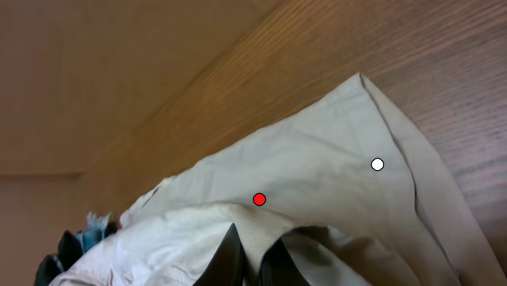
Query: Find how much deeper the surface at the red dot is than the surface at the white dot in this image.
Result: About 3.3 inches.
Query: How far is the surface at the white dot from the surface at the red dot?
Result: Just about 5.5 inches.
